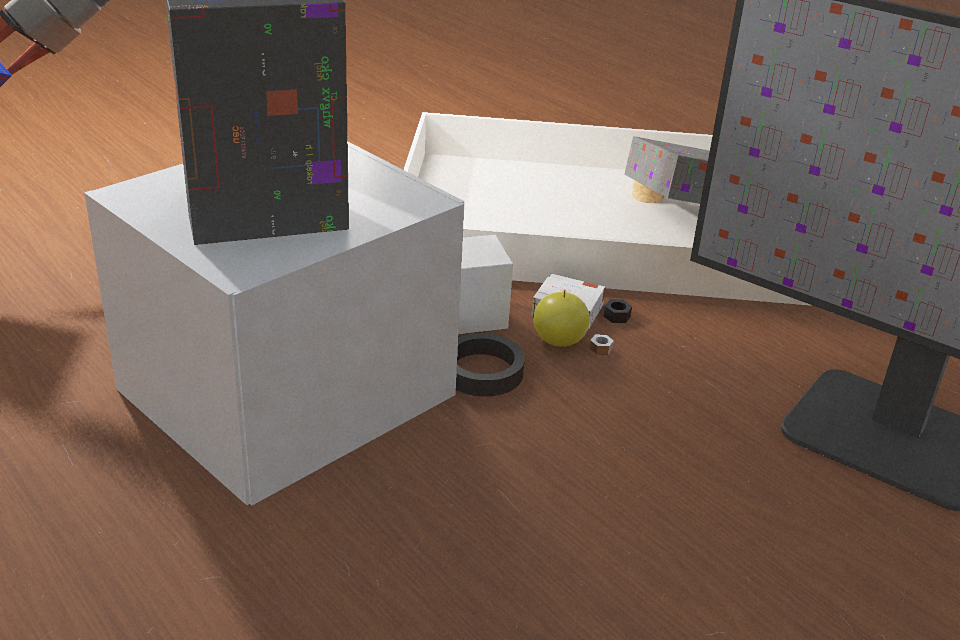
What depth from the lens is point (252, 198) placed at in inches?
40.91

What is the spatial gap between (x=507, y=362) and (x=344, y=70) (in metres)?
0.478

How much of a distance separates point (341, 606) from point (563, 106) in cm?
129.8

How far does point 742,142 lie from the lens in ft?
3.975

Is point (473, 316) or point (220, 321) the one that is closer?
point (220, 321)

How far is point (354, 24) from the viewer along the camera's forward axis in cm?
242.5

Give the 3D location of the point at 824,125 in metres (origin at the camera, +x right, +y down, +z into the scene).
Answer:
(0.364, -0.206, 1.147)

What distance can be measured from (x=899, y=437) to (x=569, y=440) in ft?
1.252

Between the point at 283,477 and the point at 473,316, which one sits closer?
the point at 283,477

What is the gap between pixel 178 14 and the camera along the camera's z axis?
92.7cm

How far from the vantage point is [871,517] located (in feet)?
3.757

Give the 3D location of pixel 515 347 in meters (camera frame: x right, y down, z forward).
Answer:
(0.044, 0.034, 1.336)

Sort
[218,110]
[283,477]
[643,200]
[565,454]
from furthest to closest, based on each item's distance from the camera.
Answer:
[643,200] > [565,454] > [283,477] > [218,110]

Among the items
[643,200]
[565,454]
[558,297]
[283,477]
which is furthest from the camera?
[643,200]

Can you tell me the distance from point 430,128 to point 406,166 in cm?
21.2

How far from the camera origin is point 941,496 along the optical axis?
116.4 centimetres

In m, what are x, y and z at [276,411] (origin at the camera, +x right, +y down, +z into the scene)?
(-0.203, 0.091, 1.079)

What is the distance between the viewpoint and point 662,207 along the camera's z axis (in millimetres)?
1728

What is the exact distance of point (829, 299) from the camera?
1.229 meters

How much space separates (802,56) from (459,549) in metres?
0.618

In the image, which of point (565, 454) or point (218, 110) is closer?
point (218, 110)

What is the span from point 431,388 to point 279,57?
0.436 metres

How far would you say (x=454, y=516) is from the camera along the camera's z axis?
1114 millimetres
